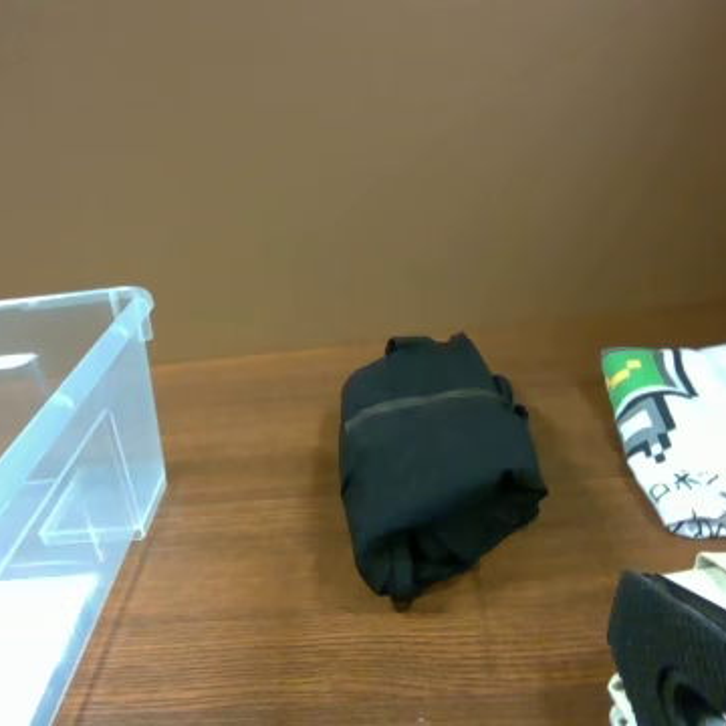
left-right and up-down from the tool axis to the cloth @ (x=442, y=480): right: 2.5 inches / down: 4.6 inches
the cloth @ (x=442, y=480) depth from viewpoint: 12.6 inches
